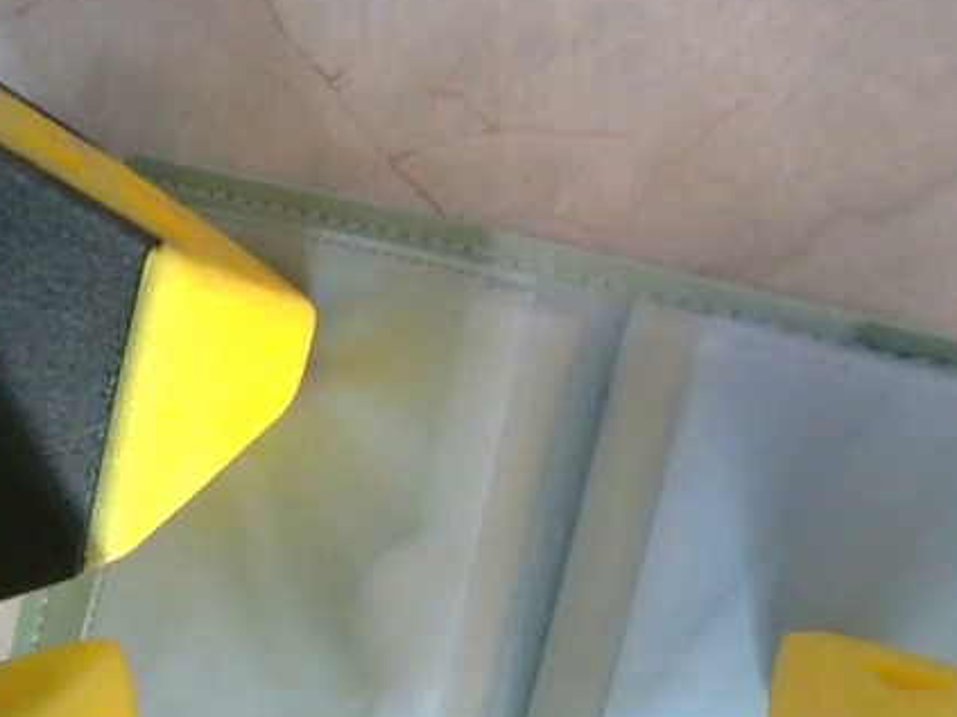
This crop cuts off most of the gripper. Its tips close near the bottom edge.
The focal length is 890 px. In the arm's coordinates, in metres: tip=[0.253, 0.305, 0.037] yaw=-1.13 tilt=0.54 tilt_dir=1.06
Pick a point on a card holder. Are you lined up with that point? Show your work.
Card holder: pixel (453, 641)
Where the gripper would land: (499, 626)
Gap right in the picture ≈ -0.007 m
Gap up in the picture ≈ -0.002 m
Picture right, in the arm's axes = (cos(yaw), sin(yaw)) = (cos(-1.13), sin(-1.13)) = (0.427, -0.904)
Picture up, in the arm's axes = (-sin(yaw), cos(yaw)) = (0.904, 0.427)
Move = gap right * picture right + gap up * picture up = -0.007 * (0.427, -0.904) + (-0.002) * (0.904, 0.427) = (-0.005, 0.005) m
Target = tip + move = (0.253, 0.305) + (-0.005, 0.005) = (0.248, 0.310) m
Distance to move = sqrt((-0.005)^2 + 0.005^2) = 0.007 m
Lined up (within 0.02 m)? 0.007 < 0.02, so yes
